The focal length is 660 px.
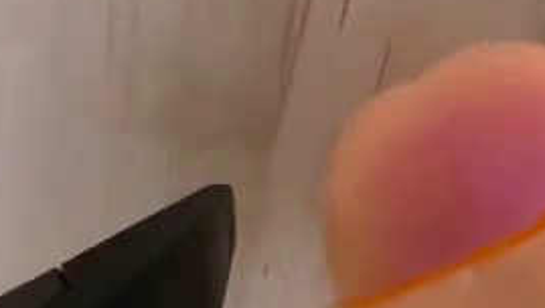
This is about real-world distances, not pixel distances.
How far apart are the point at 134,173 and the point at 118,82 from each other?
0.68 inches

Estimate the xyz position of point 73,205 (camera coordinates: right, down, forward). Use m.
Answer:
(-0.036, 0.009, 0.131)

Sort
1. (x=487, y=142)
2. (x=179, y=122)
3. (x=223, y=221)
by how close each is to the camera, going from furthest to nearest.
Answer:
(x=179, y=122), (x=223, y=221), (x=487, y=142)

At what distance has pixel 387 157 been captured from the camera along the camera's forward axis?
8.7 cm

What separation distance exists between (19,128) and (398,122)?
0.075 metres

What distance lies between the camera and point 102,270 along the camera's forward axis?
0.079 meters

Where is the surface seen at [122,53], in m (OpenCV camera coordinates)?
(-0.026, -0.018, 0.124)

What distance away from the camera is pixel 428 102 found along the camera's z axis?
0.286ft

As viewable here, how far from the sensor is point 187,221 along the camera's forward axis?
0.092 metres

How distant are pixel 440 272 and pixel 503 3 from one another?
58 mm

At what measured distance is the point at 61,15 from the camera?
12.4 cm

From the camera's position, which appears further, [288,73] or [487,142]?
[288,73]

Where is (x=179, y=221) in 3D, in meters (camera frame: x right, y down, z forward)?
(-0.012, 0.009, 0.093)

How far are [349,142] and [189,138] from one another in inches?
1.59

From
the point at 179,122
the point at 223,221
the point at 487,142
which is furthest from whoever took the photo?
the point at 179,122

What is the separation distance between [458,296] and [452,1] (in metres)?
0.058

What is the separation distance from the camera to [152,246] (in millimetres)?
85

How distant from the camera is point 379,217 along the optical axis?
0.085 metres

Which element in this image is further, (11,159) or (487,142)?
(11,159)

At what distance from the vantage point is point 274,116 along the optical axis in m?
0.123

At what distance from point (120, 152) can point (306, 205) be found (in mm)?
36

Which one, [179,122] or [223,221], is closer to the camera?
[223,221]

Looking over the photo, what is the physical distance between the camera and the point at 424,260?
3.16 inches
